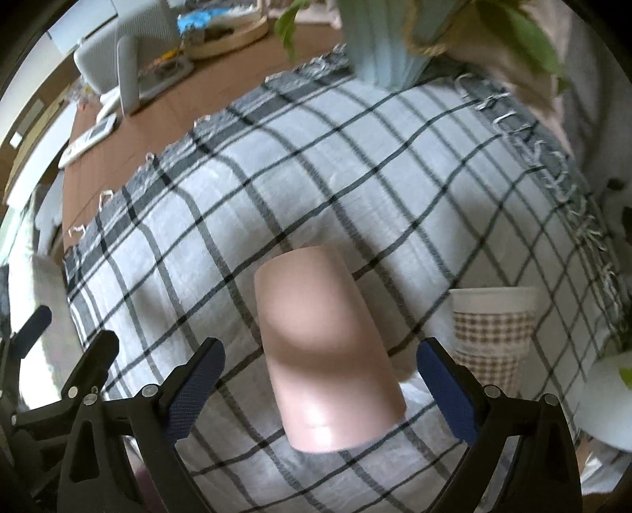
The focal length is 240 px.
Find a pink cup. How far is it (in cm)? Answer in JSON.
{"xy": [339, 396], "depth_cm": 10.2}
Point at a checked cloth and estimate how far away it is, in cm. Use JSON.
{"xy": [437, 186], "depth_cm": 20.1}
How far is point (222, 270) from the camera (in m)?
0.184
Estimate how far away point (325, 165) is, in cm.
20.3
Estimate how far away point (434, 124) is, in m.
0.219
